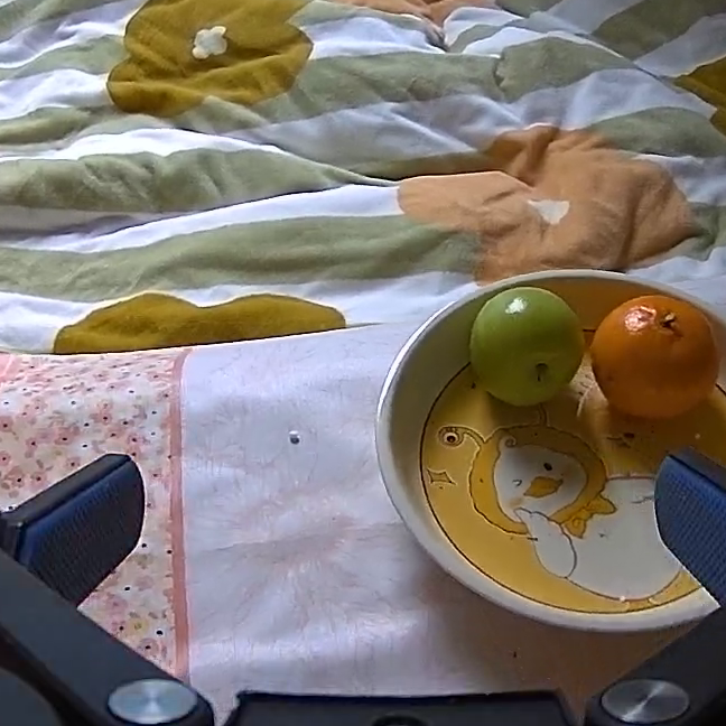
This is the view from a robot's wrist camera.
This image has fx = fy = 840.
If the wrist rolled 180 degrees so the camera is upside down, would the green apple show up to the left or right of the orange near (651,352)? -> right
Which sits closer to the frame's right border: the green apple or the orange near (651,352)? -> the orange
